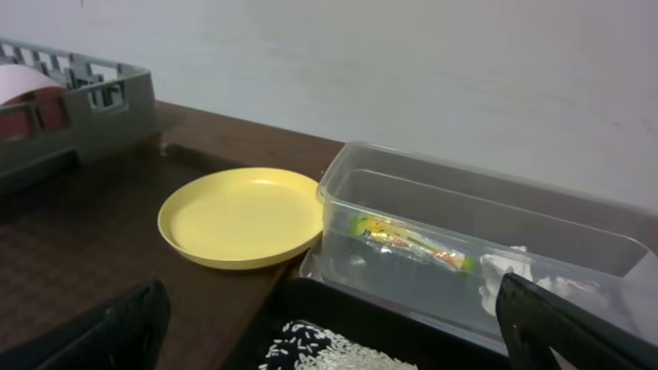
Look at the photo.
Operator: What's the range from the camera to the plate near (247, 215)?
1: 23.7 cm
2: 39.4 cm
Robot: 2: 39.4 cm
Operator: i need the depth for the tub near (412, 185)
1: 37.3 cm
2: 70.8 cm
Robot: 1: 37.3 cm
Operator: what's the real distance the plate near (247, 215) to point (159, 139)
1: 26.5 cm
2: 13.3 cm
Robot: 1: 26.5 cm
